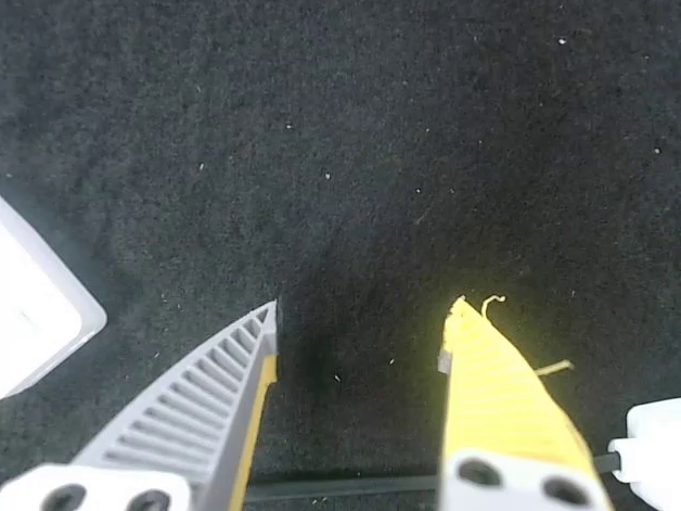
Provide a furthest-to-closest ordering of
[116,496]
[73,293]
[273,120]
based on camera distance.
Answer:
[273,120]
[73,293]
[116,496]

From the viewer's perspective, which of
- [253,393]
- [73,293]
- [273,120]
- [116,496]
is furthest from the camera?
[273,120]

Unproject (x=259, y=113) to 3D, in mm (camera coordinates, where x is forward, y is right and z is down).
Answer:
(147, -24, -43)

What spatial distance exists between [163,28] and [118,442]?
116mm

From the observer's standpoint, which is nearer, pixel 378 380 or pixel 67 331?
pixel 67 331

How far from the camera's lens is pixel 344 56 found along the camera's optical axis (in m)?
0.15

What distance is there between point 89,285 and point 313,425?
7.5 centimetres

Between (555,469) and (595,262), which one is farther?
(595,262)

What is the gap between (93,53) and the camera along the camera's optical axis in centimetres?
14.1

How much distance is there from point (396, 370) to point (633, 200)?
94mm

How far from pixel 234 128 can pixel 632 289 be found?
13.4 centimetres

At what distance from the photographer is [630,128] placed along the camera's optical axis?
0.16 meters

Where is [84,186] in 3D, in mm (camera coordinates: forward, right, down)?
(139, -73, -20)

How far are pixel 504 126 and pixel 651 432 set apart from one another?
3.93 inches

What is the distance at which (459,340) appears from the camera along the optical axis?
12.0 cm

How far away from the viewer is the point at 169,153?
0.468 feet

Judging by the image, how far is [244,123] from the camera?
5.75 inches

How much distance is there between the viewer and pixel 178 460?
8.2 centimetres

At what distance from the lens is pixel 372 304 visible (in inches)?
5.84

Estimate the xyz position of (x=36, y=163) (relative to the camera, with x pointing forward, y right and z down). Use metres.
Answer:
(0.138, -0.086, -0.026)

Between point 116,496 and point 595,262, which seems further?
point 595,262

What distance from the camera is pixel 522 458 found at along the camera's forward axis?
0.08 metres

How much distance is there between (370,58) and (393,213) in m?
0.05
